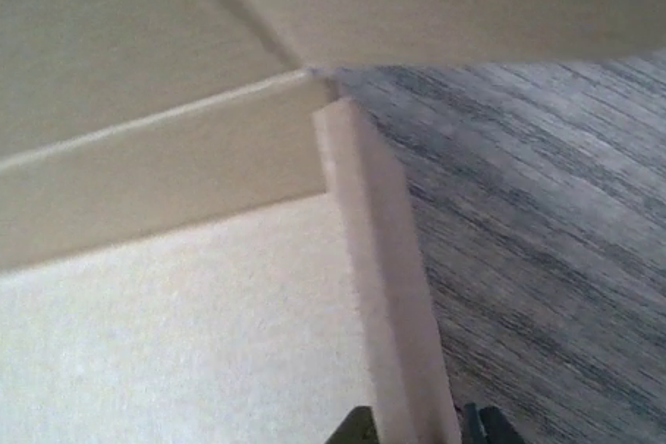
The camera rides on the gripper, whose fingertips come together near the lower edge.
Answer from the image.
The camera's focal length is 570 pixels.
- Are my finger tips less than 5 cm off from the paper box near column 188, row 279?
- no
